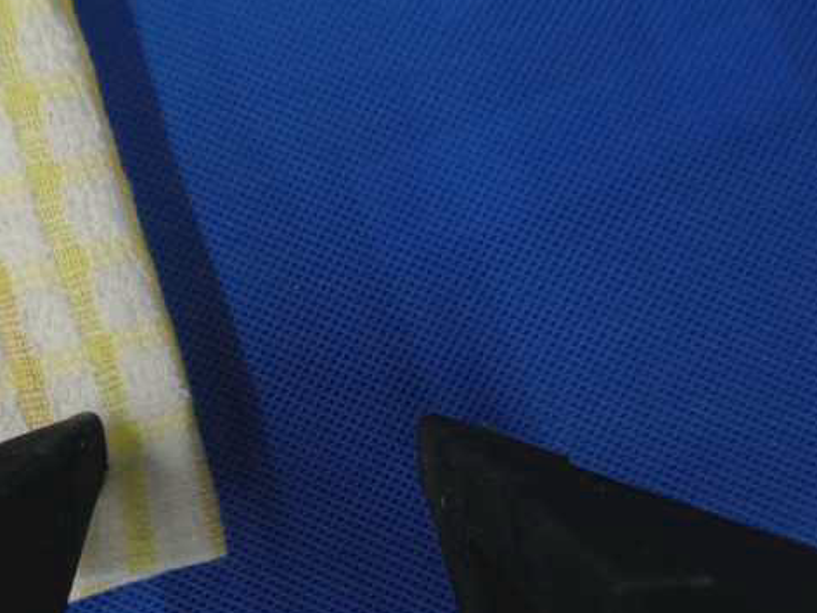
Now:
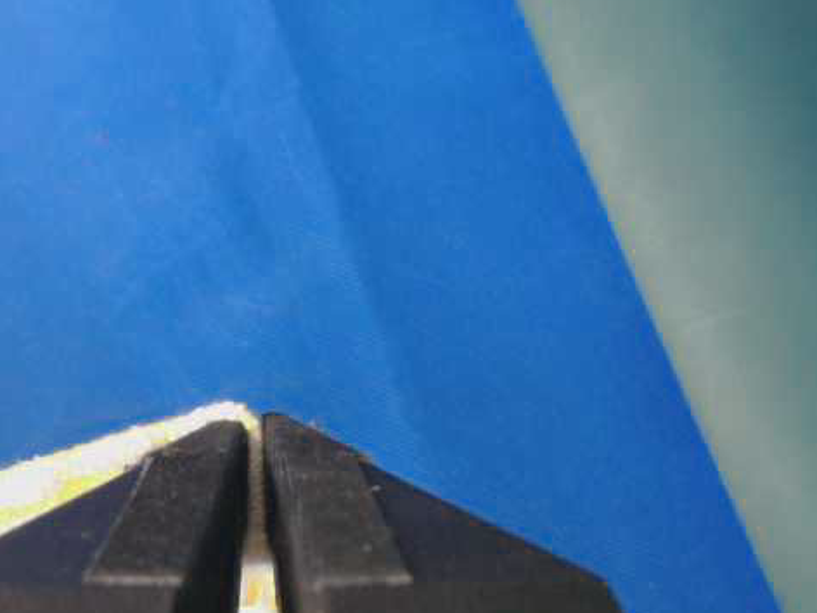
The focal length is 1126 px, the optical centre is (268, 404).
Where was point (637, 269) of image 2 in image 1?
out of view
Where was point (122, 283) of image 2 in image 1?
out of view
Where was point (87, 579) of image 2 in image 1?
on the gripper
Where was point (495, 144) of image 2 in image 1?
out of view
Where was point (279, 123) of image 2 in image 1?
out of view
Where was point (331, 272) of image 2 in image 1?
out of view
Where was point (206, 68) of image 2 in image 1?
out of view
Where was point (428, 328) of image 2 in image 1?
out of view
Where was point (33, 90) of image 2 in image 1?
out of view
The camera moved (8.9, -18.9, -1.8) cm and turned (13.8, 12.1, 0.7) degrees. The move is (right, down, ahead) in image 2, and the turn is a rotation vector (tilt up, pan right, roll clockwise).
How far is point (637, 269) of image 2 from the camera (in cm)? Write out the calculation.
Match in image 1: out of view, so can't triangulate
Estimated depth ≈ 30.8 cm
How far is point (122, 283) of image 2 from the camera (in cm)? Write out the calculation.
Match in image 1: out of view, so can't triangulate
Estimated depth ≈ 29.2 cm
